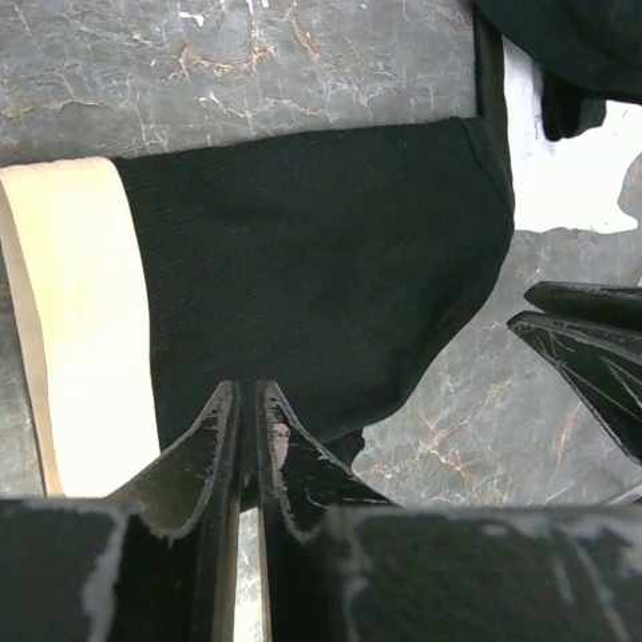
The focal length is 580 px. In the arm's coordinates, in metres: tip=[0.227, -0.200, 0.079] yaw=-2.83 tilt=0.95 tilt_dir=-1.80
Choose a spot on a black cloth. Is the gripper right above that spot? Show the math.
Black cloth: pixel (323, 237)
Where the gripper would land: (148, 363)
Error right in the image ≈ 0.083 m
Error up in the image ≈ 0.044 m
Image right, in the arm's axes = (cos(yaw), sin(yaw)) = (cos(-2.83), sin(-2.83)) = (-0.952, -0.307)
Image up, in the arm's axes = (-sin(yaw), cos(yaw)) = (0.307, -0.952)
Move = error right × image right + error up × image up = 0.083 × (-0.952, -0.307) + 0.044 × (0.307, -0.952) = (-0.066, -0.067) m
Target = tip + move = (0.227, -0.200) + (-0.066, -0.067) = (0.161, -0.267) m
Distance to move = √((-0.066)² + (-0.067)²) = 0.094 m
Lined up (within 0.02 m)? 0.094 ≥ 0.02, so no
